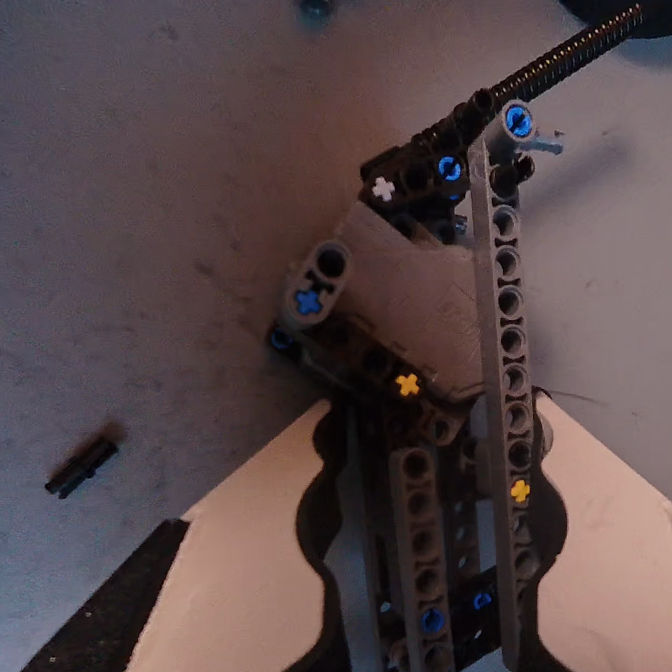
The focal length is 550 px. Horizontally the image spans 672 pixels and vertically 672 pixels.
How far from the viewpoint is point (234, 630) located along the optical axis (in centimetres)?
7.1

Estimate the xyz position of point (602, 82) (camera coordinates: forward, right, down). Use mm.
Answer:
(185, 88, -80)

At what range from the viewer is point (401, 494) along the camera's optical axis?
10.4 centimetres

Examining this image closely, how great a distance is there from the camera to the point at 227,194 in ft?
0.496

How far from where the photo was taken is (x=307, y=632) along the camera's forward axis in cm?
6.9

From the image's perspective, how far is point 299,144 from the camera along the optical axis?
0.514 ft

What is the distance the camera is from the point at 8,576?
13.3 centimetres

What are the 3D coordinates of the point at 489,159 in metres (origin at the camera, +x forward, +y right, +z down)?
(0.117, 0.033, -0.035)

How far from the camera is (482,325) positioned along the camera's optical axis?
0.118 meters

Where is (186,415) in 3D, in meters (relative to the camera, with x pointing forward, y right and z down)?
(0.146, -0.035, 0.021)

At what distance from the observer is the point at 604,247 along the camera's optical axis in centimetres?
18.5

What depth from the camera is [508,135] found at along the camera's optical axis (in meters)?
0.110
